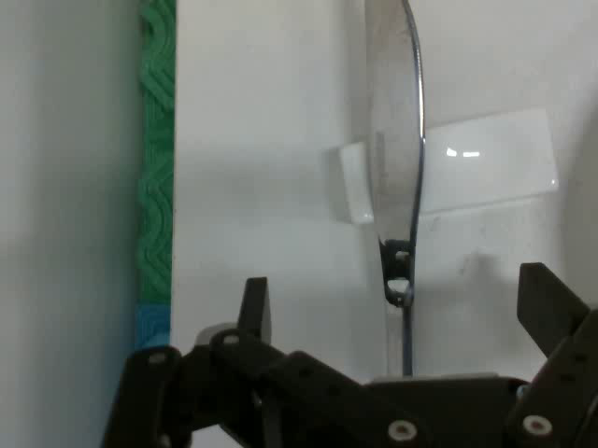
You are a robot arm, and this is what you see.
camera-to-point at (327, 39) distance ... 239 mm
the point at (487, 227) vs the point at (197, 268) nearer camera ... the point at (487, 227)
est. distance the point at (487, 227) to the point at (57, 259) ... 319 mm
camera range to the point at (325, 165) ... 240 mm
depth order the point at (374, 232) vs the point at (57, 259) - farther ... the point at (57, 259)
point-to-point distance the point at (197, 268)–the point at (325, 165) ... 74 mm
